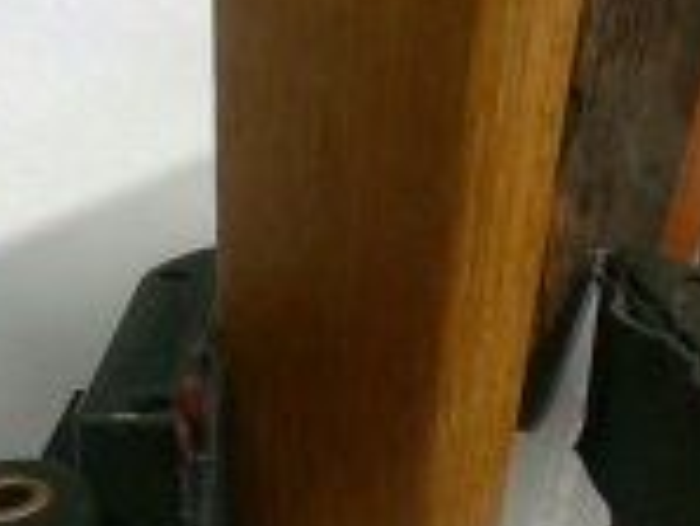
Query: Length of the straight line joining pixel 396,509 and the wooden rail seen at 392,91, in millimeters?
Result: 31
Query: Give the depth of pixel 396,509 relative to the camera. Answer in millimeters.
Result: 76
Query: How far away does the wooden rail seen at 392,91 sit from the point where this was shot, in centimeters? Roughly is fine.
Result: 7
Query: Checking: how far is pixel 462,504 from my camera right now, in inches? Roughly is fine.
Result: 3
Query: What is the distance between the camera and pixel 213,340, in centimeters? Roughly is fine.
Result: 8
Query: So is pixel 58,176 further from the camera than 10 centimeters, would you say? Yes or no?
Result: yes
